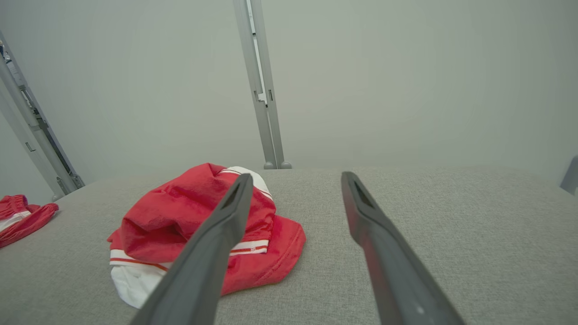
How far is the spot at pixel column 495, row 72 from where the picture was taken? Tell me briefly. Roughly 586mm from the viewpoint.
Estimate, in the real 3D scene, the distance from the spot at pixel column 274, row 312 to the spot at pixel column 117, row 47. Tell me briefly. Best guess: 964mm.
depth from camera for the spot at pixel column 117, row 47
Tell me briefly. It's about 756mm away.
At what distance from the camera does the spot at pixel column 109, row 194 appear? Tell me briefly. The spot at pixel column 109, row 194 sits about 496mm away.
What's the range from the camera to the spot at pixel column 274, row 312? Tell me briefly. The depth is 216mm.
From the camera's point of view, is the spot at pixel column 418, row 229 more than 500mm away? No
Between the spot at pixel column 109, row 194 and the spot at pixel column 418, row 229, how far is it? Tell me briefly. About 611mm, straight-line.
From the camera, how far is the spot at pixel column 266, row 45? Tell me briefly. Roughly 671mm.
